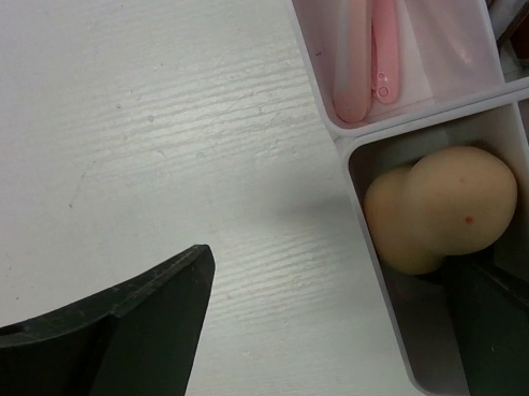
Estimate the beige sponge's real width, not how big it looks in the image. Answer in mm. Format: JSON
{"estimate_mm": 30}

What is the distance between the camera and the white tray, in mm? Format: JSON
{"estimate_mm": 129}

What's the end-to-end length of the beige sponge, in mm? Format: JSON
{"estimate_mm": 46}

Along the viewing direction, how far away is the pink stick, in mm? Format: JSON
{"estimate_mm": 185}

